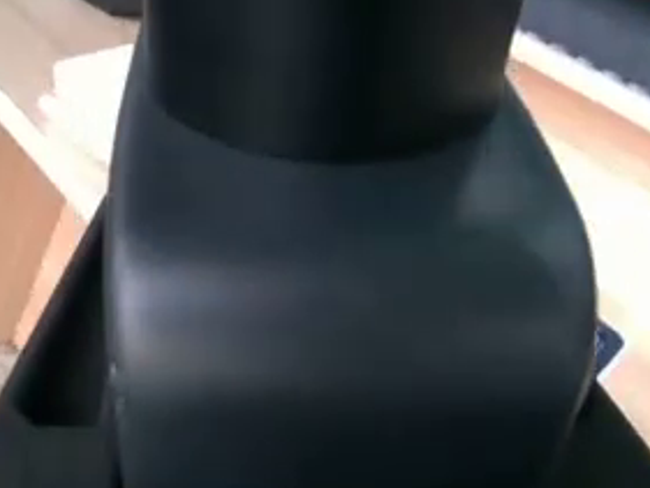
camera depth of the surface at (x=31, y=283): 140 cm
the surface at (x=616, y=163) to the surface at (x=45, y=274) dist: 100 cm
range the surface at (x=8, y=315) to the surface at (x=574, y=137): 108 cm
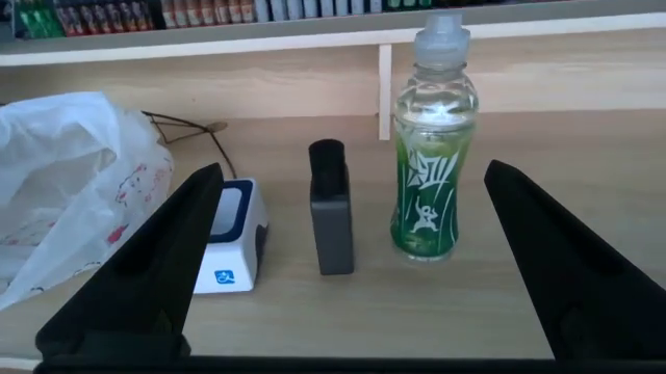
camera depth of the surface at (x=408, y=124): 28 cm
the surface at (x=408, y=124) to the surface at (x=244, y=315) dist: 24 cm
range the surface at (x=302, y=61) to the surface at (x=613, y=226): 53 cm
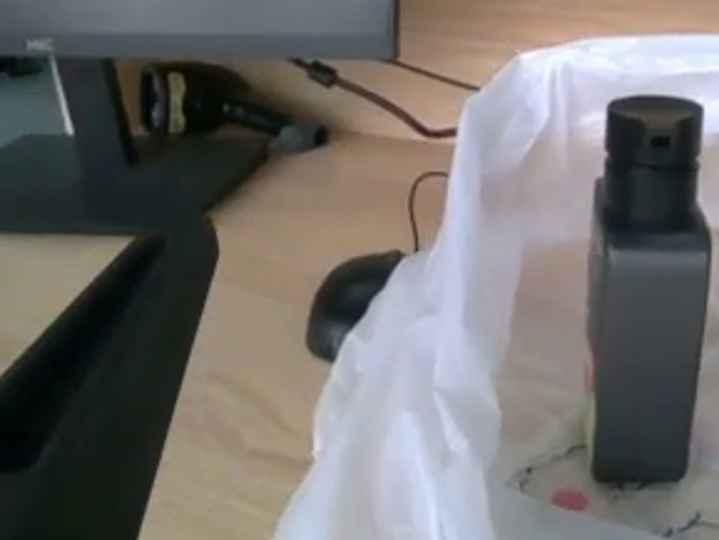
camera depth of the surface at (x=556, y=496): 30 cm
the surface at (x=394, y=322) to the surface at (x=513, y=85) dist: 13 cm
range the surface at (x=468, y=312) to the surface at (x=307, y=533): 9 cm
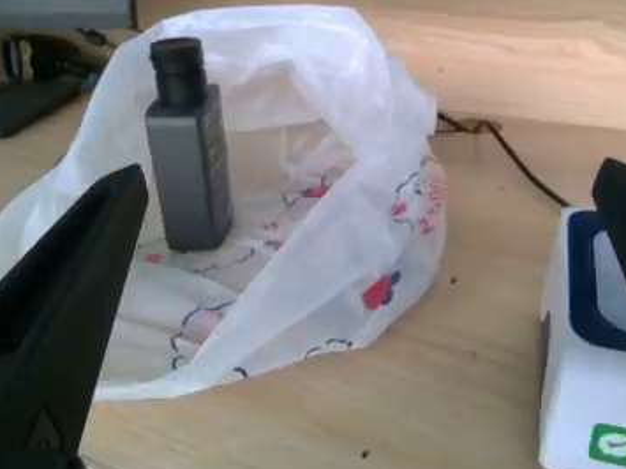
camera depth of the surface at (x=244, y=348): 28 cm
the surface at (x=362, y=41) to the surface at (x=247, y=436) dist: 30 cm
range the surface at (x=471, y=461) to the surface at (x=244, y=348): 11 cm
